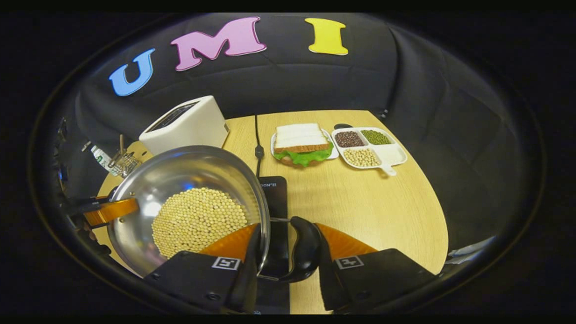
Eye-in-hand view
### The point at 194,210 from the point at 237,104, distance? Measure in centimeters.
roughly 50.8 centimeters

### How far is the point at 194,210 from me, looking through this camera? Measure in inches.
roughly 6.6 inches

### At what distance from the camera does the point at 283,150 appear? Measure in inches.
roughly 10.8 inches

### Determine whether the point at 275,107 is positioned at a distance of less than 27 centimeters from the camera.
no

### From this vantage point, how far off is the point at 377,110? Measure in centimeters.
roughly 56.6 centimeters

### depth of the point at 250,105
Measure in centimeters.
roughly 54.7 centimeters

